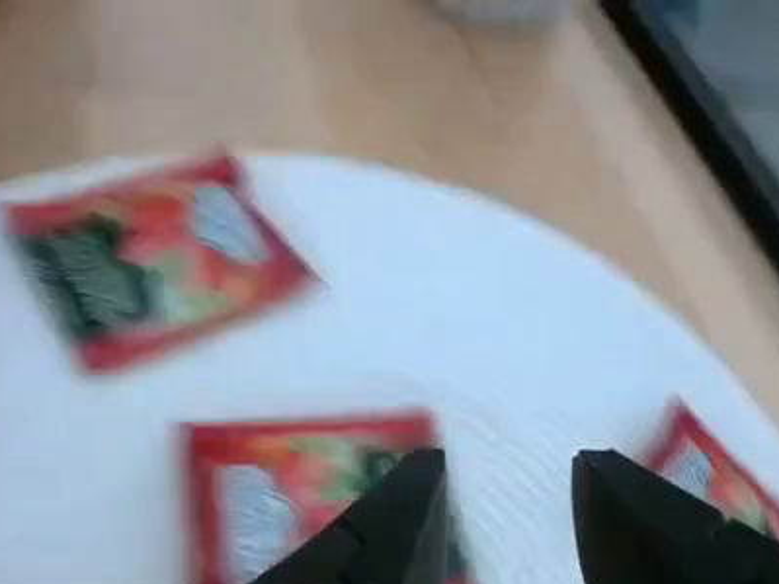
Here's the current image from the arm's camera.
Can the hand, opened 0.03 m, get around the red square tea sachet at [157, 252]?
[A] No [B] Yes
[A] No
